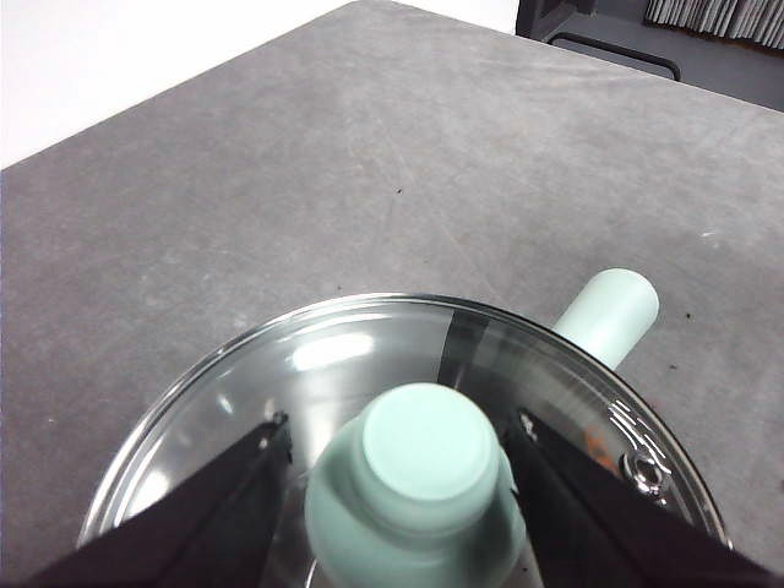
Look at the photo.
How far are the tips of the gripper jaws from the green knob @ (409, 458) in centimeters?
1.9 cm
